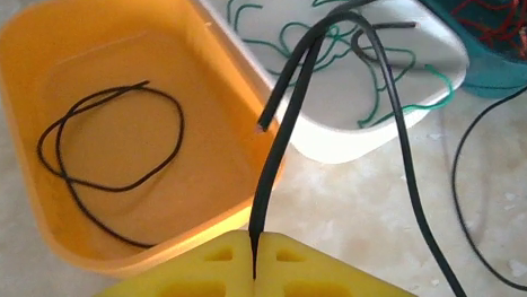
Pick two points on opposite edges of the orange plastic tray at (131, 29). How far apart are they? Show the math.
Real span ≈ 16.3 cm
Opposite edges: (20, 158), (256, 87)
Apparent span = √((256 - 20)² + (158 - 87)²) = 246 px
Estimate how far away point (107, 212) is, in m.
0.33
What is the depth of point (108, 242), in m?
0.31
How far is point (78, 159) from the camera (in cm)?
35.2
